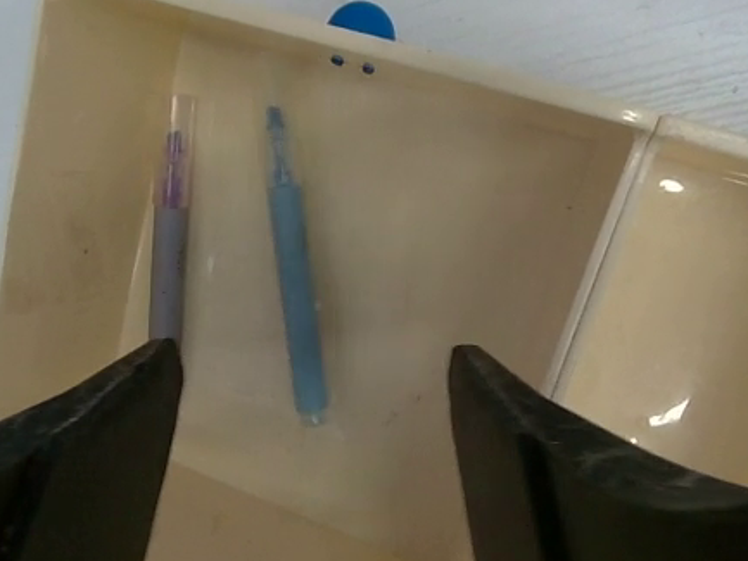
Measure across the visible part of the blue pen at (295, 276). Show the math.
True size: about 11.1 cm
Edges: (274, 107), (314, 423)
Size in pixels = sqrt((314 - 274)^2 + (423 - 107)^2) = 319 px
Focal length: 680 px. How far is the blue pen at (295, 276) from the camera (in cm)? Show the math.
Distance from the camera = focal length * true size / size in pixels = 680 * 11.1 / 319 = 23.7 cm
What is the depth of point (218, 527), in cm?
23.5
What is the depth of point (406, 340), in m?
0.228
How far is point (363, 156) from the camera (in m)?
0.220
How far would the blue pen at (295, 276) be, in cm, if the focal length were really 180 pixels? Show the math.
Distance from the camera = focal length * true size / size in pixels = 180 * 11.1 / 319 = 6.3 cm
